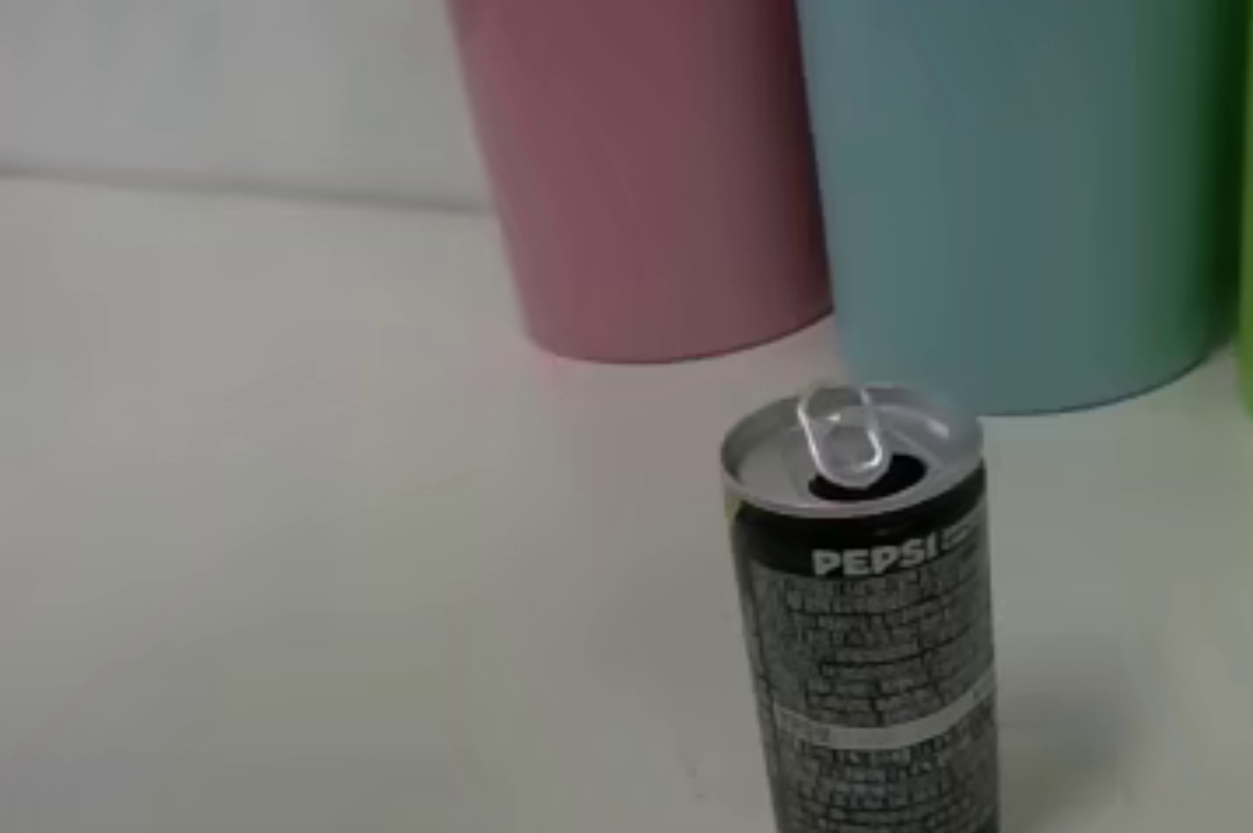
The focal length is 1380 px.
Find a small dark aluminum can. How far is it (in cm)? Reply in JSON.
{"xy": [866, 642], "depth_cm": 26.4}
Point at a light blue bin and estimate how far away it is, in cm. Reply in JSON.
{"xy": [1013, 43], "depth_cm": 43.3}
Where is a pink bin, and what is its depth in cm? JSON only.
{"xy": [621, 47], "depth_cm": 50.9}
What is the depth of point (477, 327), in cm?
64.1
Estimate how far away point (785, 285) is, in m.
0.582
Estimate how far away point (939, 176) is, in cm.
46.6
